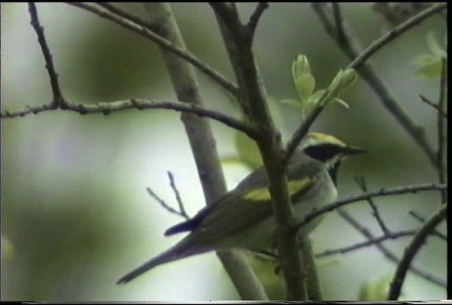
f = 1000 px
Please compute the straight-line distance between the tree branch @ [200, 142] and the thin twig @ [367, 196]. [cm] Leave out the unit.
7.4
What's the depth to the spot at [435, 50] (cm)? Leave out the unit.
44.3
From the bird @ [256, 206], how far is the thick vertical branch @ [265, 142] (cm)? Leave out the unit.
3.0
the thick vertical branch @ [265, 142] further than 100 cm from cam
no
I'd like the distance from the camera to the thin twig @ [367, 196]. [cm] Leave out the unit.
42.2
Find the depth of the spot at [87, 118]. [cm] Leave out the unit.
42.7
